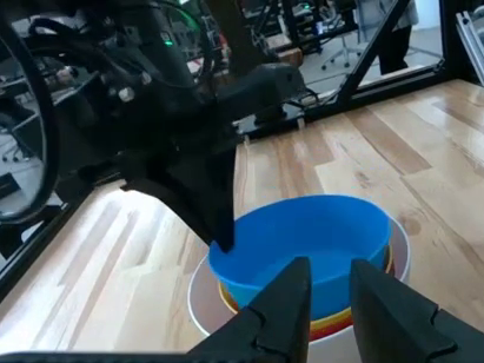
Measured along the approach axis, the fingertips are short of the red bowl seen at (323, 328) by 3.1 in.
